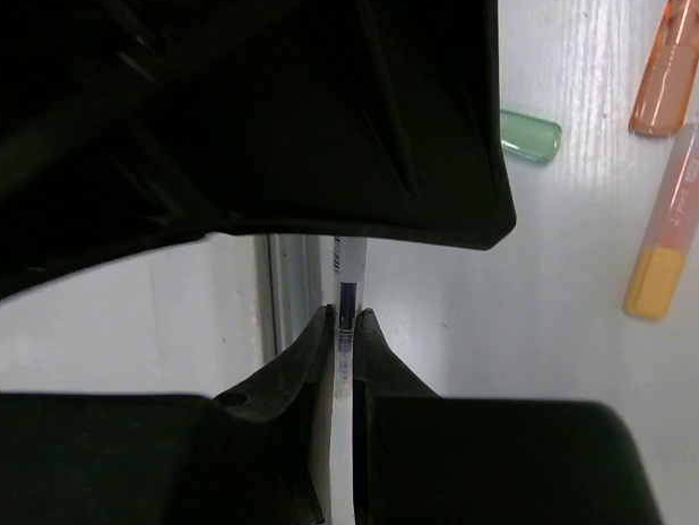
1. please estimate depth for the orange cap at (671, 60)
243mm
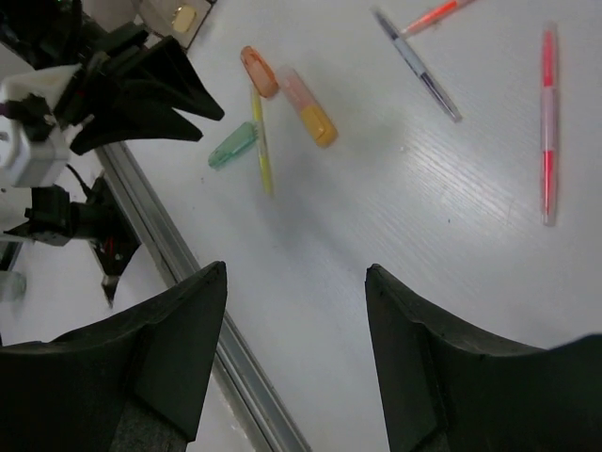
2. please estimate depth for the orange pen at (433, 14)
334mm
